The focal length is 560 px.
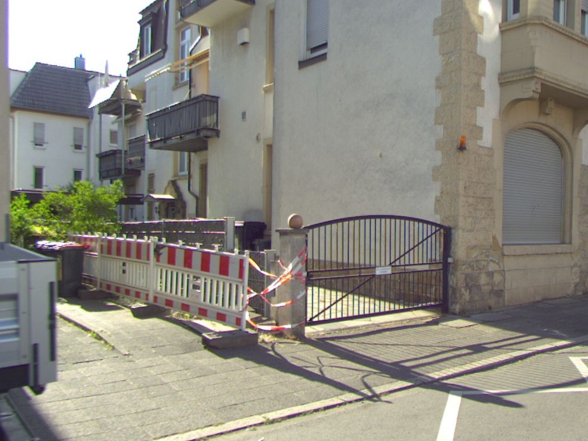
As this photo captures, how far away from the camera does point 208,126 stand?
57.4ft

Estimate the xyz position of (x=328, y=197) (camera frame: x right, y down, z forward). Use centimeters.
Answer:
(78, -49, 1257)

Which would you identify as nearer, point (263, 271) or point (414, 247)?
point (263, 271)

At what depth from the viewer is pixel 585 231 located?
12.2 m

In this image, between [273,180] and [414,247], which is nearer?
[414,247]

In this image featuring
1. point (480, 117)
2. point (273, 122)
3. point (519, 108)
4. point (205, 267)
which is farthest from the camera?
point (273, 122)

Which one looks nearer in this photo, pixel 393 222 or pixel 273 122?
pixel 393 222

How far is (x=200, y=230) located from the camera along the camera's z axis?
993 cm

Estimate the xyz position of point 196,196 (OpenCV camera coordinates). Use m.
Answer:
(-3.63, -0.86, 21.54)

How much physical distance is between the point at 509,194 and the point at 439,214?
1.88m

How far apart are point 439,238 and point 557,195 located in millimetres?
3737

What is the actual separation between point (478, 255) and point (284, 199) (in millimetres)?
5437

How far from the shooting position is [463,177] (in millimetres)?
9708

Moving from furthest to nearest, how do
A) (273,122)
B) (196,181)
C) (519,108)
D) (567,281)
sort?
(196,181), (273,122), (567,281), (519,108)

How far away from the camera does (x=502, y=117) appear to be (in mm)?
10345

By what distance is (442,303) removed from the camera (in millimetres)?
9654

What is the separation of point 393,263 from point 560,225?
409 cm

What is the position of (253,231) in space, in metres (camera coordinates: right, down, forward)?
(-1.05, 0.29, 15.09)

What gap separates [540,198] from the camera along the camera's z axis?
455 inches

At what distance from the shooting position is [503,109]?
10.3 metres

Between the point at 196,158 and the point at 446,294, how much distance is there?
14115 mm

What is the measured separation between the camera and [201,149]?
21476 mm

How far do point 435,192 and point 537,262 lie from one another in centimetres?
283
